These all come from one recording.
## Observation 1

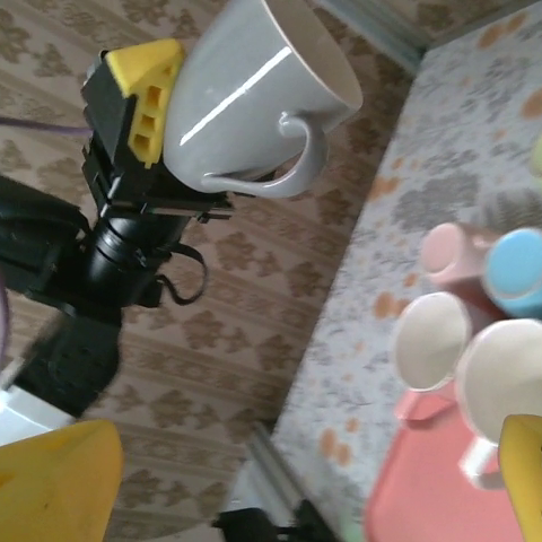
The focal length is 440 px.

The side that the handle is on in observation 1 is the right.
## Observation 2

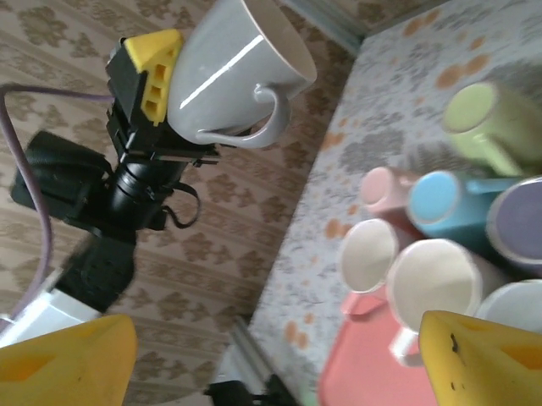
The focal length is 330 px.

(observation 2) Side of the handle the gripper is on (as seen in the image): left
